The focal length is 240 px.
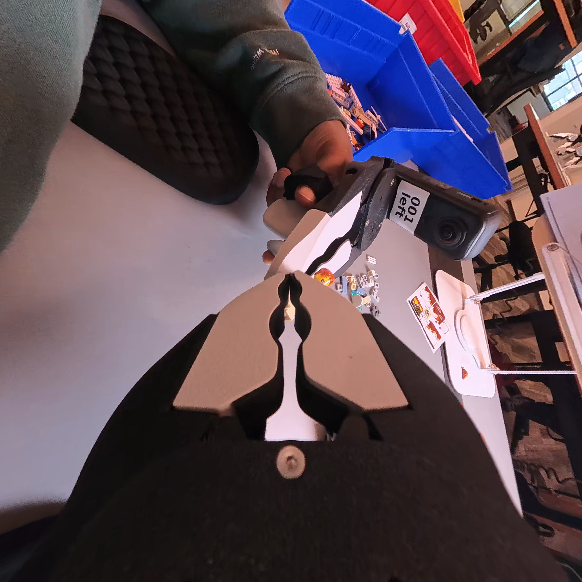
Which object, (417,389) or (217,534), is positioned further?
(417,389)

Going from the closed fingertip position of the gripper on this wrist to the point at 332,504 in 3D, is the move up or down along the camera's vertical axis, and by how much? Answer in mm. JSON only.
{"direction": "down", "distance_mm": 47}

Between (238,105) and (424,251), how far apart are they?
0.401 m

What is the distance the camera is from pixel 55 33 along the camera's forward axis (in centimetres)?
12.5

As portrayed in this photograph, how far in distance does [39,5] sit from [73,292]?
0.488 ft

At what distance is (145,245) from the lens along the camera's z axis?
0.202 metres

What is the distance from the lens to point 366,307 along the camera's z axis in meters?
0.336

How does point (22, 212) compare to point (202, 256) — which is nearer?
point (22, 212)

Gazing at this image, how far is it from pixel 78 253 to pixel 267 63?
8.77 inches

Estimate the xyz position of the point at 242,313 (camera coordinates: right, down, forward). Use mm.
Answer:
(-19, 9, 96)

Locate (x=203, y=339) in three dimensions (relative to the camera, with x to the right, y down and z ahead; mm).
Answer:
(-30, 17, 84)

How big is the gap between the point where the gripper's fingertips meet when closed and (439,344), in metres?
0.375

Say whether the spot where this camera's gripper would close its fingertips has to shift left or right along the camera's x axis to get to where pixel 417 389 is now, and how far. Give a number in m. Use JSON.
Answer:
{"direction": "right", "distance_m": 0.036}

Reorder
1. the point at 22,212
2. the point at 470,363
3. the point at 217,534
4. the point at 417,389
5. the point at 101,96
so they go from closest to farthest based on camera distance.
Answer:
the point at 217,534
the point at 417,389
the point at 22,212
the point at 101,96
the point at 470,363

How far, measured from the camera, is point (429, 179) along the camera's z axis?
0.203 metres

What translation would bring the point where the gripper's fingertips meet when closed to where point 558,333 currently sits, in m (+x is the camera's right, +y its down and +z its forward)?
(1.395, 0.231, 1.130)

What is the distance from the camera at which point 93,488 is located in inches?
1.93

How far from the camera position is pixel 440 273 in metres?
0.476

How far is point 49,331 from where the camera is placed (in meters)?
0.157

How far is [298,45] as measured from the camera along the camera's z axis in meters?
0.222

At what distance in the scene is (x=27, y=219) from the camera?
6.51 inches

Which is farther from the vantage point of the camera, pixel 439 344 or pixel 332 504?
pixel 439 344

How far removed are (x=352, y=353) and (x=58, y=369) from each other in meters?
0.186

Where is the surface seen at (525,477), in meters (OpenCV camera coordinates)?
(1.409, 1.124, 1.469)

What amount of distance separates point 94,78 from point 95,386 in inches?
9.33

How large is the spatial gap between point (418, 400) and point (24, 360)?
21.2 cm

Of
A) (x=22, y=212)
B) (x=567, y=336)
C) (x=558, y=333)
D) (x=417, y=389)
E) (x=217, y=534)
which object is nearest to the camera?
(x=217, y=534)
